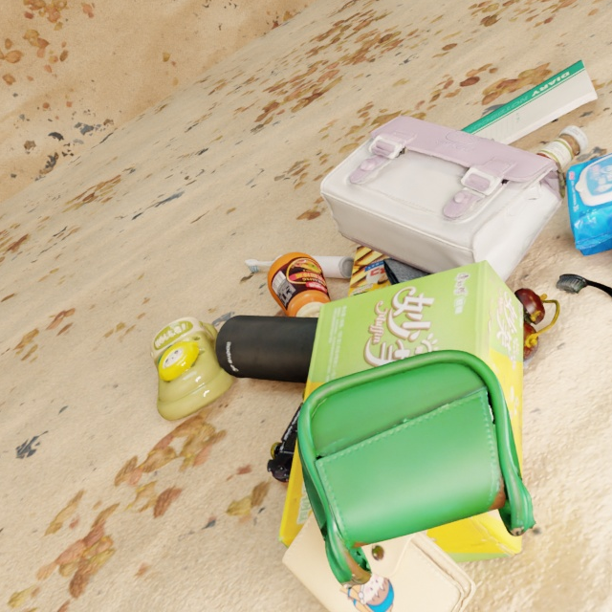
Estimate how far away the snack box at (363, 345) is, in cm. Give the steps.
Endpoints: (463, 266), (463, 561)
True size ≈ 21.9 cm
Size in pixels = 561 - 266 = 295 px
Focal length ≈ 880 px
Depth = focal length × true size / size in pixels = 880 × 21.9 / 295 = 65.3 cm
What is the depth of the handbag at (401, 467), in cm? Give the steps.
Endpoints: (308, 492), (513, 431)
True size ≈ 12.9 cm
Size in pixels = √((513 - 308)² + (492 - 431)²) = 214 px
Depth = focal length × true size / size in pixels = 880 × 12.9 / 214 = 53.0 cm
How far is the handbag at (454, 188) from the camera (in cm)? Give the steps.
Endpoints: (334, 167), (541, 230)
True size ≈ 21.3 cm
Size in pixels = √((541 - 334)² + (230 - 167)²) = 216 px
Depth = focal length × true size / size in pixels = 880 × 21.3 / 216 = 86.8 cm
